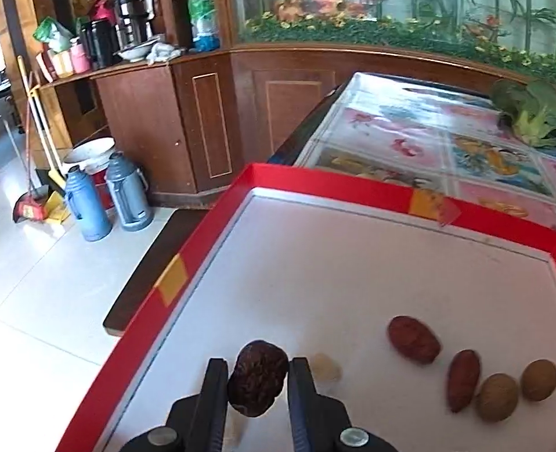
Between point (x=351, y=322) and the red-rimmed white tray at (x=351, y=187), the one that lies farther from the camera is the red-rimmed white tray at (x=351, y=187).
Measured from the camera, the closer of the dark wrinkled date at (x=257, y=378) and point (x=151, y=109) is the dark wrinkled date at (x=257, y=378).
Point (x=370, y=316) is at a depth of 18 centimetres.
